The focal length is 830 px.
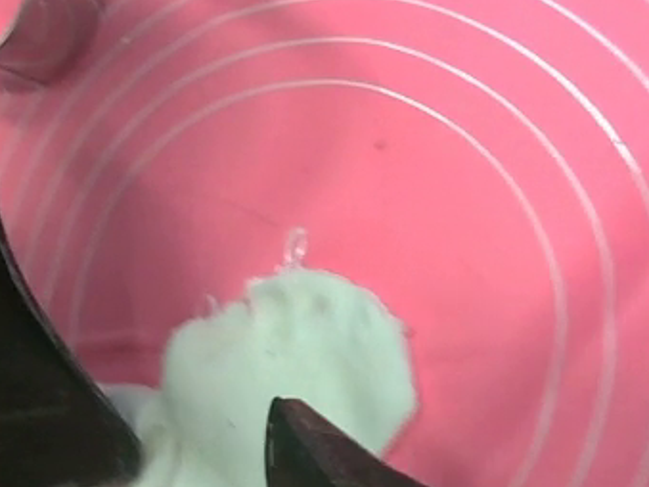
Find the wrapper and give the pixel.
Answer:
(288, 395)

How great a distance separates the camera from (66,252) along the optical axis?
0.26 meters

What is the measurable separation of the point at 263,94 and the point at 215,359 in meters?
0.08

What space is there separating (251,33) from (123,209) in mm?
66

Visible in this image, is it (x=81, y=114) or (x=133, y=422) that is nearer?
(x=133, y=422)

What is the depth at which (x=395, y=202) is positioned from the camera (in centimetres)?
22.8

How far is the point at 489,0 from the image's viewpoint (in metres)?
0.22

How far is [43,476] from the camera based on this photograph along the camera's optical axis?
199 millimetres

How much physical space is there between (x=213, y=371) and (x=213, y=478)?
0.03m

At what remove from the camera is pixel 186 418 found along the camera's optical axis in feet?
0.77

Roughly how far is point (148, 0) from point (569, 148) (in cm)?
13.1

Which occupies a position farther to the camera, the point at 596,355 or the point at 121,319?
the point at 121,319

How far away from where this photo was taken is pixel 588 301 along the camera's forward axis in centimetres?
21.0

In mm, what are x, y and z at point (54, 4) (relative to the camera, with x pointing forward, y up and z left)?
(244, 72, 81)

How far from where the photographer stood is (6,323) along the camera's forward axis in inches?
7.34

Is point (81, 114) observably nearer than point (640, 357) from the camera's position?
No

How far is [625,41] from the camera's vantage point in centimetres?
21.3

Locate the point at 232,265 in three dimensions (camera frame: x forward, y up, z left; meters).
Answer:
(0.243, -0.006, 0.027)
